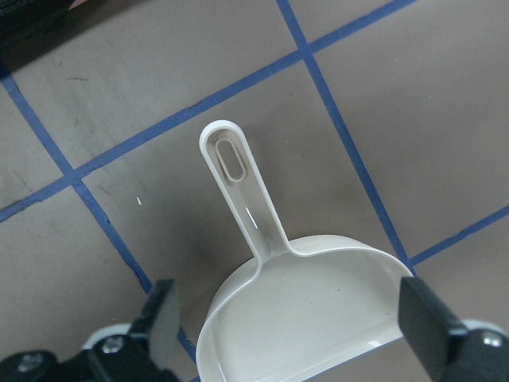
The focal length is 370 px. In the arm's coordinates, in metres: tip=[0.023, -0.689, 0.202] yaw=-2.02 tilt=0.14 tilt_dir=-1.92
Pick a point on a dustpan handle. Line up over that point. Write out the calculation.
Dustpan handle: pixel (223, 143)
Spot straight below the gripper: (248, 191)
Offset right in the picture ≈ -0.022 m
Offset up in the picture ≈ 0.045 m
Picture right, in the arm's axes = (cos(yaw), sin(yaw)) = (cos(-2.02), sin(-2.02)) = (-0.434, -0.901)
Picture up, in the arm's axes = (-sin(yaw), cos(yaw)) = (0.901, -0.434)
Move = offset right × picture right + offset up × picture up = -0.022 × (-0.434, -0.901) + 0.045 × (0.901, -0.434) = (0.050, 0.000) m
Target = tip + move = (0.023, -0.689) + (0.050, 0.000) = (0.073, -0.689) m
Distance to move = √(0.050² + 0.000²) = 0.050 m
Lined up to begin with (within 0.02 m)? 0.050 ≥ 0.02, so no
